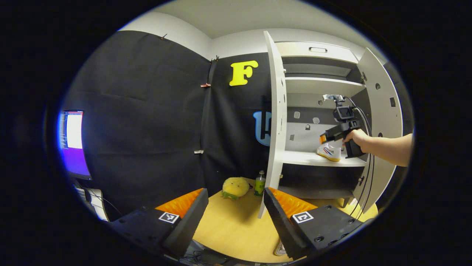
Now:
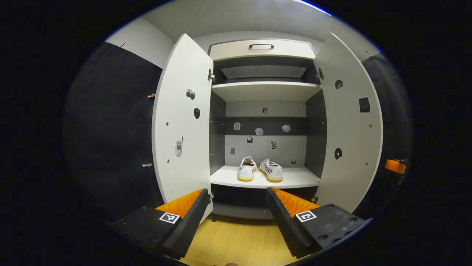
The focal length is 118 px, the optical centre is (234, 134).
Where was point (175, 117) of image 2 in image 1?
[280, 98]
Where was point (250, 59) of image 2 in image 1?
[309, 59]
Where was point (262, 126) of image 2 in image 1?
[318, 116]
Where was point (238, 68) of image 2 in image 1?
[298, 64]
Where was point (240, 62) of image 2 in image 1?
[301, 60]
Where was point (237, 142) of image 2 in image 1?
[297, 129]
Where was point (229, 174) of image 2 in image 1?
[296, 156]
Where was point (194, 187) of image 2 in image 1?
[280, 163]
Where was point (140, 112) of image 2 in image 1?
[194, 100]
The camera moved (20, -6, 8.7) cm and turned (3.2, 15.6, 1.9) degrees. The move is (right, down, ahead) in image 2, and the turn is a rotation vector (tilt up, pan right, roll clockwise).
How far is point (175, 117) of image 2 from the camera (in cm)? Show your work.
Same point in image 1: (280, 98)
Lens distortion: too large to triangulate
Estimated depth ≈ 28.1 cm
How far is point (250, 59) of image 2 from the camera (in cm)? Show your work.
Same point in image 1: (309, 59)
Lens distortion: too large to triangulate
Estimated depth ≈ 45.7 cm
